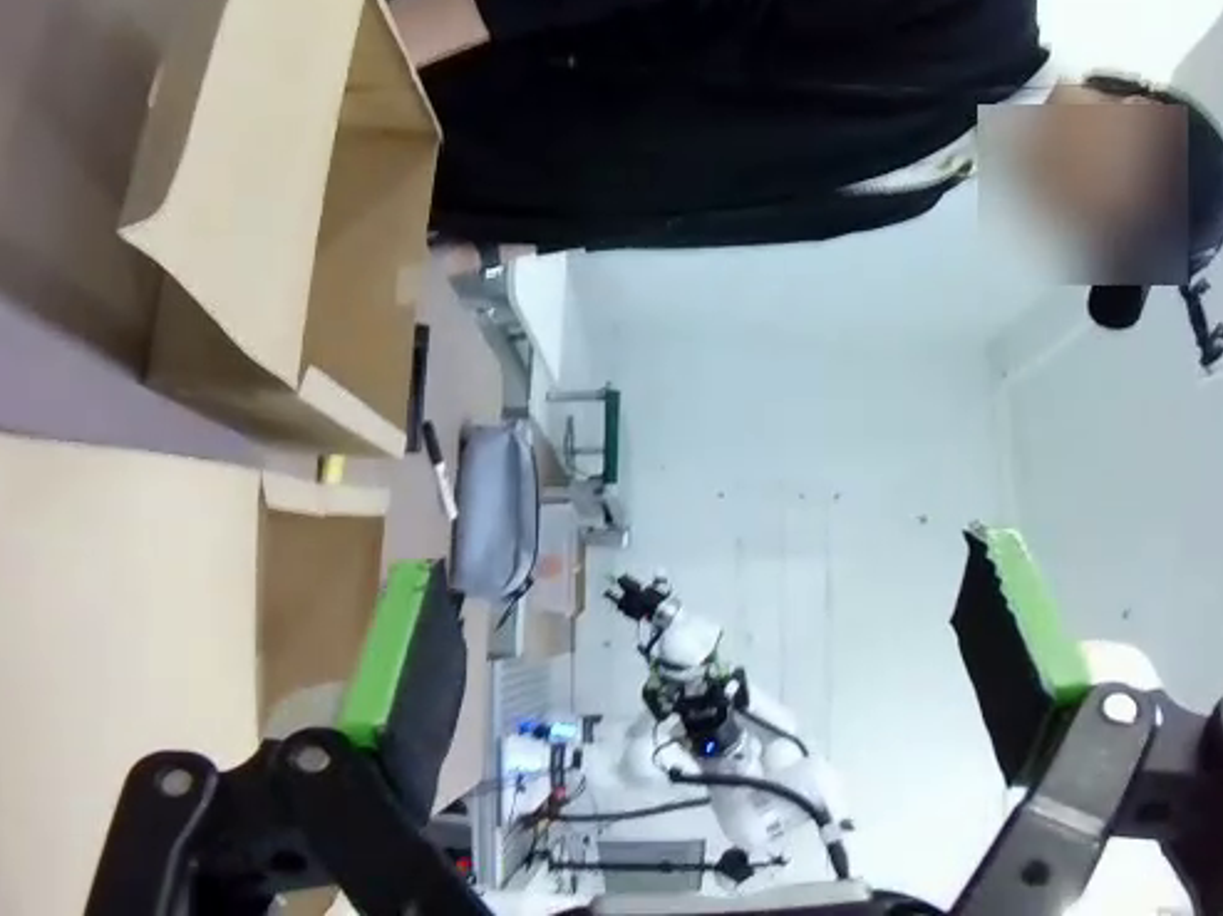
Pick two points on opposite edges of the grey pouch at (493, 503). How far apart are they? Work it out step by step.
True size ≈ 21.2 cm
Edge pixels: (493, 425), (493, 599)
Size in pixels = 599 - 425 = 174 px
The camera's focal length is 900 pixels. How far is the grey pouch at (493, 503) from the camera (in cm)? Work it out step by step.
Distance = focal length * true size / size in pixels = 900 * 21.2 / 174 = 109.7 cm
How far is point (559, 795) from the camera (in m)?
2.163
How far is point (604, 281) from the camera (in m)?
4.395
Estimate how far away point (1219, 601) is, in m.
2.180
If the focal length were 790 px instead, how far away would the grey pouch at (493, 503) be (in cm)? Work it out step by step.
Distance = focal length * true size / size in pixels = 790 * 21.2 / 174 = 96.3 cm
